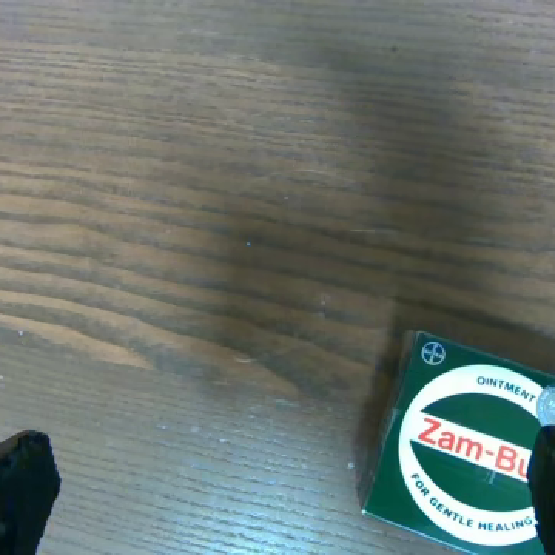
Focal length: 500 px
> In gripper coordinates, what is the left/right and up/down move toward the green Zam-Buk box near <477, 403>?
Right by 65 millimetres; down by 35 millimetres
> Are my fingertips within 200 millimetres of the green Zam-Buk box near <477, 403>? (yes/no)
Yes
